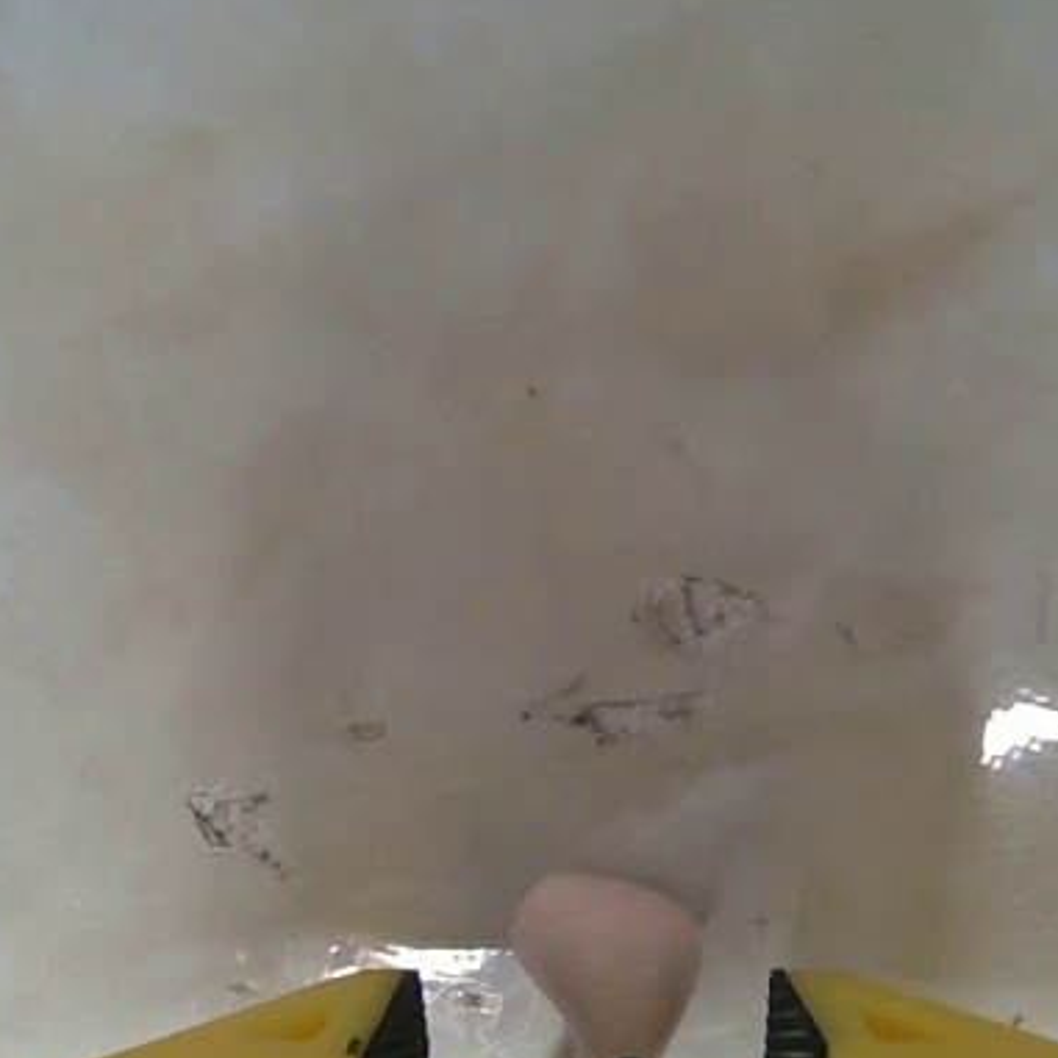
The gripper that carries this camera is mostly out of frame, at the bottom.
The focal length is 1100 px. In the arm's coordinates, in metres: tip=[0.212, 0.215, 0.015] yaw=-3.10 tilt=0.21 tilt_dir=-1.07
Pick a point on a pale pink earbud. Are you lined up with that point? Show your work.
Pale pink earbud: pixel (601, 1001)
Going straight down, the gripper lands at: (599, 1024)
Gap right in the image ≈ 0.000 m
Gap up in the image ≈ 0.003 m
Image right, in the arm's axes = (cos(yaw), sin(yaw)) = (cos(-3.10), sin(-3.10)) = (-0.999, -0.042)
Image up, in the arm's axes = (-sin(yaw), cos(yaw)) = (0.042, -0.999)
Move = gap right * image right + gap up * image up = 0.000 * (-0.999, -0.042) + 0.003 * (0.042, -0.999) = (0.000, -0.003) m
New position = tip + move = (0.212, 0.215) + (0.000, -0.003) = (0.212, 0.212) m
Length of the move = sqrt(0.000^2 + (-0.003)^2) = 0.003 m
Lined up (within 0.02 m)? 0.003 < 0.02, so yes
